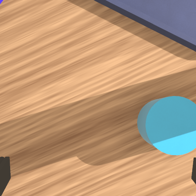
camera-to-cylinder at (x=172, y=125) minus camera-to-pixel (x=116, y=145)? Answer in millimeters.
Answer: -44 millimeters
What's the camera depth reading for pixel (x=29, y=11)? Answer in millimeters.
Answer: 253 millimeters
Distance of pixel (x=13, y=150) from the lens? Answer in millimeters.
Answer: 246 millimeters
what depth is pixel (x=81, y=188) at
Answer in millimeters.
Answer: 243 millimeters
